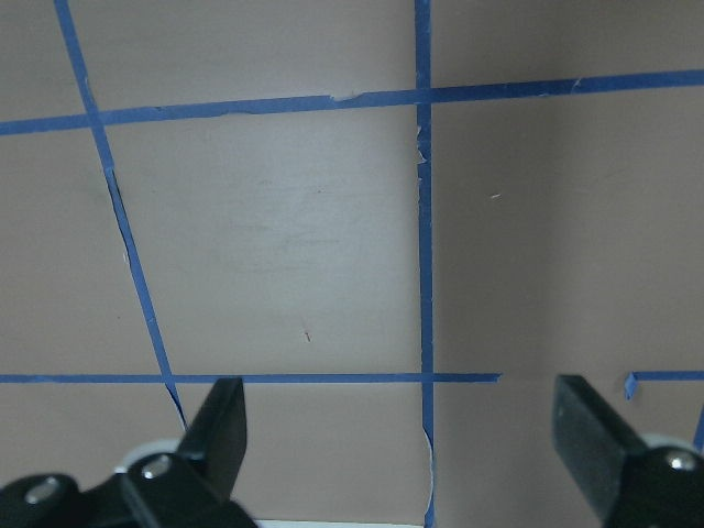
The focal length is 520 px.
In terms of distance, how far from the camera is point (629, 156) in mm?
353

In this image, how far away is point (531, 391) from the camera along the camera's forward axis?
0.446 metres

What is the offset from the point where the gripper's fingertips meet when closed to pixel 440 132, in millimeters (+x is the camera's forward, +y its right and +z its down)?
(199, 44, -129)

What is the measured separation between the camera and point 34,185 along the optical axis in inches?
15.88

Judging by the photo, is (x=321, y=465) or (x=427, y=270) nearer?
(x=427, y=270)

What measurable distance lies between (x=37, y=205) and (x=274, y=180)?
19.7 centimetres

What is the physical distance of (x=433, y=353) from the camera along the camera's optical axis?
0.439 meters

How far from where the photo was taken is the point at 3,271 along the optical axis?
1.447ft

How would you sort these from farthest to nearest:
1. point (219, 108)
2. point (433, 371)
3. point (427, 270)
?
1. point (433, 371)
2. point (427, 270)
3. point (219, 108)

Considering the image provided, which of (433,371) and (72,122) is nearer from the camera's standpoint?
(72,122)

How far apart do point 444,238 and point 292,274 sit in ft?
0.412

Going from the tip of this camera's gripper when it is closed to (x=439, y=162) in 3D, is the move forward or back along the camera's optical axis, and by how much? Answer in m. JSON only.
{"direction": "forward", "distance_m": 0.208}

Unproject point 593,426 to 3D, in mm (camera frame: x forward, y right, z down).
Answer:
(118, 54, 38)

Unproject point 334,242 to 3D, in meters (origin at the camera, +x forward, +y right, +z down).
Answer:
(0.401, -0.020, -0.016)

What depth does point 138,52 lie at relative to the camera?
35.2 centimetres

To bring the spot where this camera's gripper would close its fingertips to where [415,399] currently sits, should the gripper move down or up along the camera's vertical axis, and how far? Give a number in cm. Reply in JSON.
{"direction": "down", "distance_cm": 8.5}

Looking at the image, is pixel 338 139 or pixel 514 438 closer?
pixel 338 139

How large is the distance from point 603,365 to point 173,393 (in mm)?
385

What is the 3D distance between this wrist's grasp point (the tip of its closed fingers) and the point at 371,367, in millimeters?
297

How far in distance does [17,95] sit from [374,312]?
314 millimetres

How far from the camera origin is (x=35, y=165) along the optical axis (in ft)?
1.298

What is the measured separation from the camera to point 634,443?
4.23 inches

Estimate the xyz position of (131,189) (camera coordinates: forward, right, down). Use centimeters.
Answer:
(39.7, -17.7, -5.6)

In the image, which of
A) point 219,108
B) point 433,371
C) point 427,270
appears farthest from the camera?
point 433,371

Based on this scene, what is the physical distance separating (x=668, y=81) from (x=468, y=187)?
0.467 ft

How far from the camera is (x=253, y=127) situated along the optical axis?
36.8 centimetres

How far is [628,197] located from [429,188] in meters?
0.141
